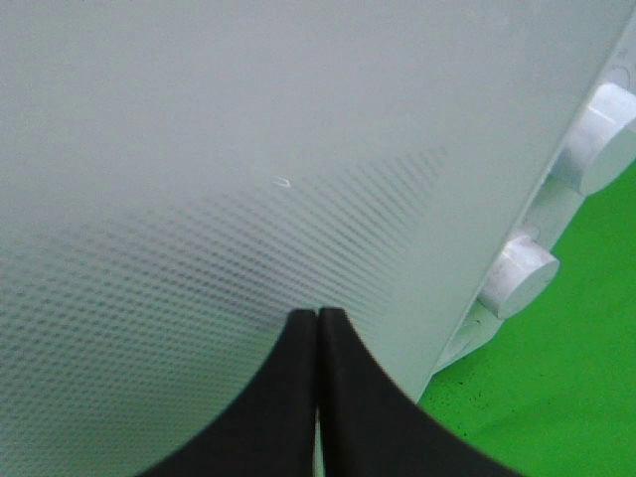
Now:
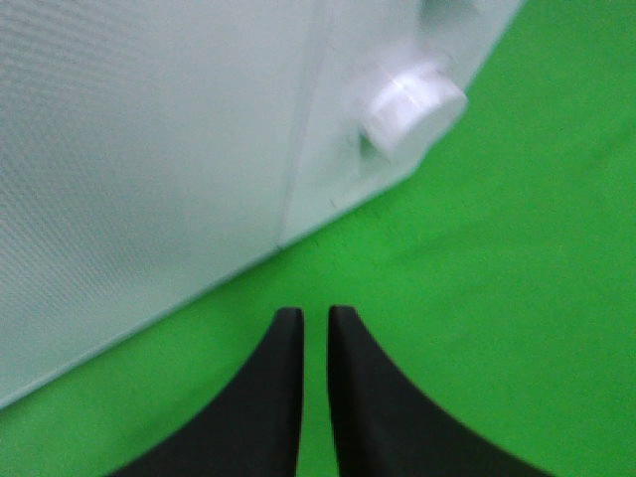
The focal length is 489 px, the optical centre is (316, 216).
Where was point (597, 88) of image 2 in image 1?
out of view
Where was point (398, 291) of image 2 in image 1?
out of view
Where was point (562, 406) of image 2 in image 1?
out of view
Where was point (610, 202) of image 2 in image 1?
out of view
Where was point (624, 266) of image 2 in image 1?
out of view
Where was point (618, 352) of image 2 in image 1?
out of view
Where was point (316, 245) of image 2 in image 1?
hidden
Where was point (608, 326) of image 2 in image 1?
out of view
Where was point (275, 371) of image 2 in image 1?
on the gripper
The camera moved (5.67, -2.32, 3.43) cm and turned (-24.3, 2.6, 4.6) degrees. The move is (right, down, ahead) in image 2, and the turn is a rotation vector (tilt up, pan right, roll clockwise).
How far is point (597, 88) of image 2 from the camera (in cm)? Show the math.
Same point in image 1: out of view, so can't triangulate
Depth by eye ≈ 36.9 cm
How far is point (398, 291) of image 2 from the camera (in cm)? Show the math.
Same point in image 1: out of view, so can't triangulate
Depth by eye ≈ 27.8 cm
